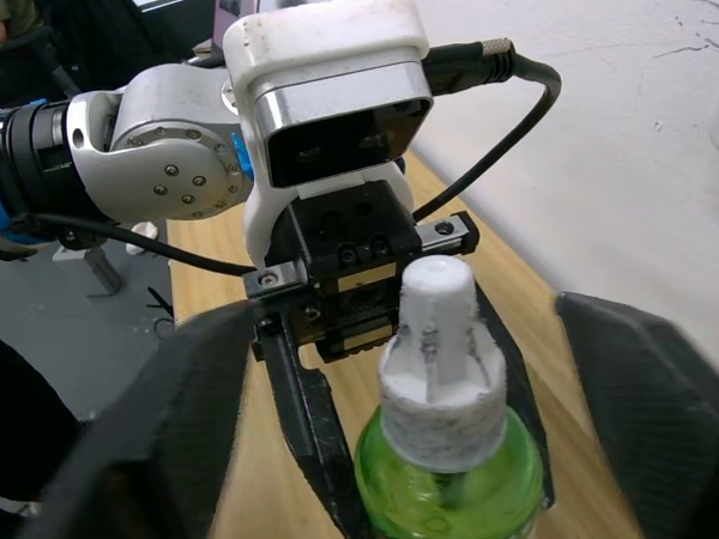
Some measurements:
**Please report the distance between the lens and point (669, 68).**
About 0.210 m

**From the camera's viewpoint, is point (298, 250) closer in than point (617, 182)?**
Yes

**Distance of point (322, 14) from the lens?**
About 0.106 m

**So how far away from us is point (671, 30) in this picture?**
About 0.202 m

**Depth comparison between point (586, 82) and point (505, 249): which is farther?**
Point (505, 249)

